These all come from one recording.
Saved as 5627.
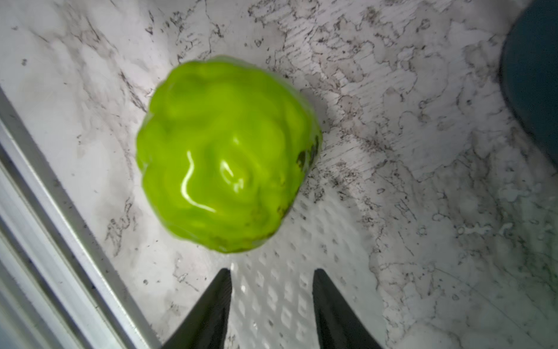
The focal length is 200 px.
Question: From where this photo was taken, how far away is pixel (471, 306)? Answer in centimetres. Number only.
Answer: 15.4

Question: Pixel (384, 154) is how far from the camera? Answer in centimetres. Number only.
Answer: 13.3

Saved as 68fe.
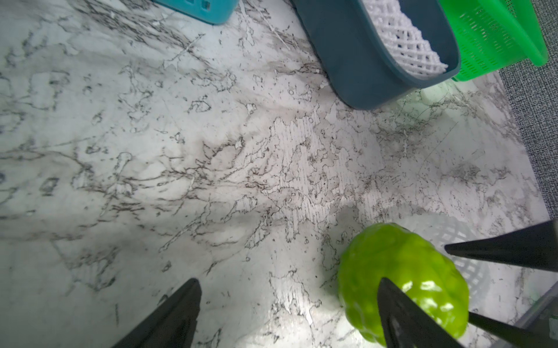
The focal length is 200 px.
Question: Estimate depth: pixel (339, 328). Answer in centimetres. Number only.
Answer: 15.0

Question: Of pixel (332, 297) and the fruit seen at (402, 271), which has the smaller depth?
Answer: fruit seen at (402, 271)

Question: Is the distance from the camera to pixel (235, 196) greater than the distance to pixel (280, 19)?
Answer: No

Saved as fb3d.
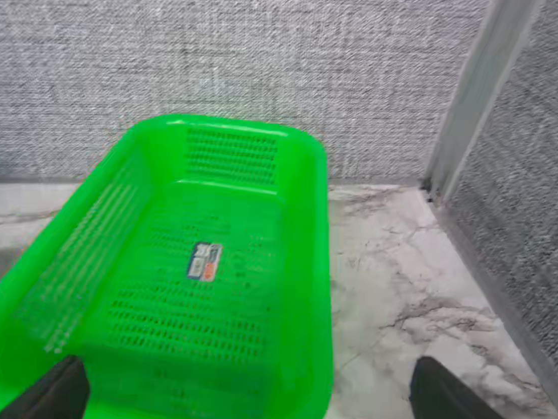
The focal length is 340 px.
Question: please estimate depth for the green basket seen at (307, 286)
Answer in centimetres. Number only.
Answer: 30.6

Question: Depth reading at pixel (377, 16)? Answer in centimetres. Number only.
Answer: 42.9

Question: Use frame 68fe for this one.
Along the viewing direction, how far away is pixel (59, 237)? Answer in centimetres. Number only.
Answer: 9.3

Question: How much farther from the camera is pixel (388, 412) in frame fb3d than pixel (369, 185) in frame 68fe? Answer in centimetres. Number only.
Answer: 12.1

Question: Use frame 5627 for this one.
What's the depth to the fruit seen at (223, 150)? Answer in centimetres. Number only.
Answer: 6.5

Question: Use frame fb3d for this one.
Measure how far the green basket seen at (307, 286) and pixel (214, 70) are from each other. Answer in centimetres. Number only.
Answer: 30.4

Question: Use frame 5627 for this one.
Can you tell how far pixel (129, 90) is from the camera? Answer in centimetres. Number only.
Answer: 11.9

